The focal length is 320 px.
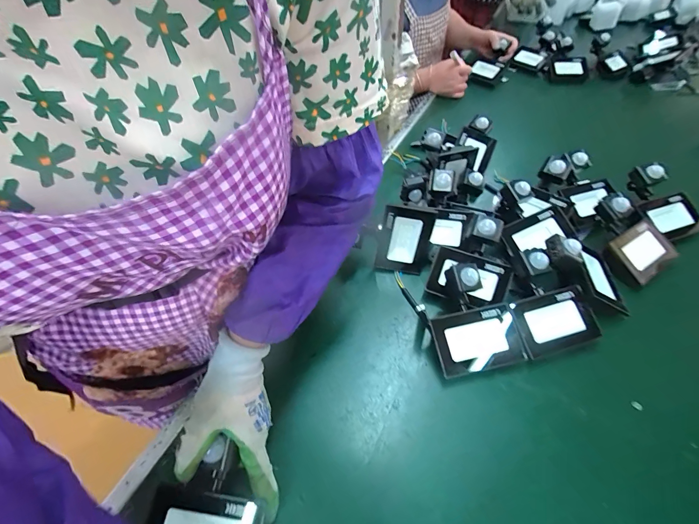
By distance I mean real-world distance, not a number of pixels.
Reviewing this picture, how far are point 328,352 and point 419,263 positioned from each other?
0.197 meters

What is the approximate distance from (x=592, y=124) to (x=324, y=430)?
1.080m

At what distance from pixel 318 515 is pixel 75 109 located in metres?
0.382

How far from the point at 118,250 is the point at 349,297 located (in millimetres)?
333

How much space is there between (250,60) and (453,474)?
41.1cm

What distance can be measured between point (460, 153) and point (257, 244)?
18.98 inches

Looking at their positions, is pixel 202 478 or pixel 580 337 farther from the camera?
pixel 580 337

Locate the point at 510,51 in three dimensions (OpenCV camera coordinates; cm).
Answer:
(46.1, -60.3, 91.5)

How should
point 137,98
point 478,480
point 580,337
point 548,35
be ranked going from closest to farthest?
point 137,98
point 478,480
point 580,337
point 548,35

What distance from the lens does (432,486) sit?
1.102 ft

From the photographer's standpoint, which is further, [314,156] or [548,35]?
[548,35]

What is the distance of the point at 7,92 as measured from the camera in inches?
5.02

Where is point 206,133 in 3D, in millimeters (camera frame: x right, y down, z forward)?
(-78, -70, 174)

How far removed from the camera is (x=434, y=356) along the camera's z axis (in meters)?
0.426

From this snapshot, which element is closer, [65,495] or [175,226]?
[175,226]

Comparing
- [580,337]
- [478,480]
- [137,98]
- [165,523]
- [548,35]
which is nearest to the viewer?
[137,98]

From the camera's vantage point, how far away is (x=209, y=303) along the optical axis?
0.296 metres

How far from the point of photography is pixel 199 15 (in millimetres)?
147

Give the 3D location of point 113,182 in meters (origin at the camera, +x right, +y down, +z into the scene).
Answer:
(-0.125, -0.042, 0.170)

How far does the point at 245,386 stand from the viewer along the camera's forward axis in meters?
0.309

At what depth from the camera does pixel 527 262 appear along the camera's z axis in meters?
0.428

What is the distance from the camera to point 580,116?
3.110ft

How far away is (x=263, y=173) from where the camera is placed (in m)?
0.190
